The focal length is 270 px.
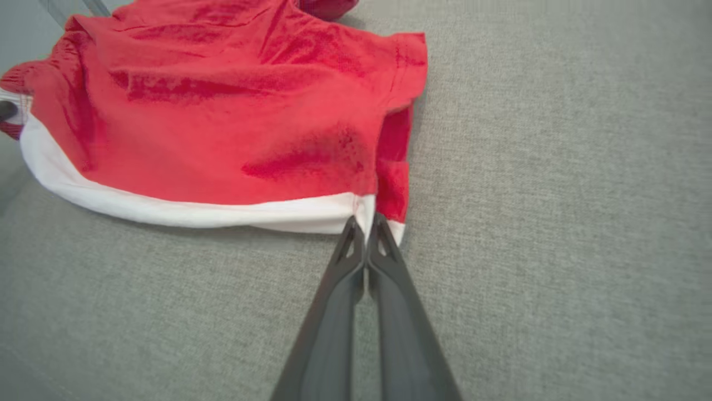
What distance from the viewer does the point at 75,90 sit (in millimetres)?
187

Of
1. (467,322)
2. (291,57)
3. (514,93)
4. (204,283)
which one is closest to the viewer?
(467,322)

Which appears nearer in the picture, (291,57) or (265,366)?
(265,366)

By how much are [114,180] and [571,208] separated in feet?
0.793

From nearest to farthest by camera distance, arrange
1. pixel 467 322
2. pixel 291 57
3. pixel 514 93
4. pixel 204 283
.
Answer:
pixel 467 322
pixel 204 283
pixel 514 93
pixel 291 57

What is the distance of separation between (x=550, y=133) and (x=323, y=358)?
0.468ft

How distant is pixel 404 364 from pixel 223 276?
10.0 cm

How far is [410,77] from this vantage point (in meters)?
0.151

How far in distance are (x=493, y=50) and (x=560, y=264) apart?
0.139 metres

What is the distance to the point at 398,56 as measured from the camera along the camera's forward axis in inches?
6.26

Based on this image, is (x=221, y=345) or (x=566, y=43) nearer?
(x=221, y=345)

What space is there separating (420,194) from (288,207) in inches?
2.40

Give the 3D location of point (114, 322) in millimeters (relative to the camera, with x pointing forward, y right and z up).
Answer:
(129, -118, -60)

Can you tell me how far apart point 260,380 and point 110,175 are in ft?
0.503

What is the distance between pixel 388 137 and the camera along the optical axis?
0.135 m

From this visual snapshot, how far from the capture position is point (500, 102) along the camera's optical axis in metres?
0.148

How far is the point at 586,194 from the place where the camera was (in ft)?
0.378

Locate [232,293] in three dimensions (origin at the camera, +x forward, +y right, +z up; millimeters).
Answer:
(123, -55, -42)

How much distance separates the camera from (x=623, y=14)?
18.1cm

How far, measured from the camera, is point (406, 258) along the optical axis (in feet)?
0.377

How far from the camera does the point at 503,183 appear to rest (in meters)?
0.123

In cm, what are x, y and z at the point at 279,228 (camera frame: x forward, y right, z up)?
(12.8, -3.5, -1.3)

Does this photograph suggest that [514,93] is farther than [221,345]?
Yes
